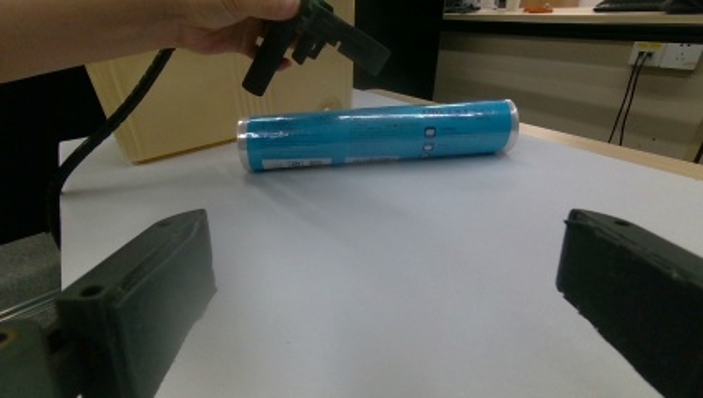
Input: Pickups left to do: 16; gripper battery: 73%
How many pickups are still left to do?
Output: There are 16 pickups left to do.
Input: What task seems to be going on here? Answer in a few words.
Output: Picking up a cylinder
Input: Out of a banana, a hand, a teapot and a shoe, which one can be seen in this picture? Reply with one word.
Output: Hand
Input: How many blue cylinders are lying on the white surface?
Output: There is one blue cylinder on the white surface.
Input: Distance between the spot at pixel (299, 291) and the roll located at (377, 131) please
Use a full sentence.
Output: The segment joining the spot at pixel (299, 291) and the roll located at (377, 131) has a length of 20.4 centimeters.
Input: How far back from the lens is the spot at pixel (299, 291)? Use a full sentence.
Output: Along the camera's viewing axis, the spot at pixel (299, 291) is 23.5 centimeters out.
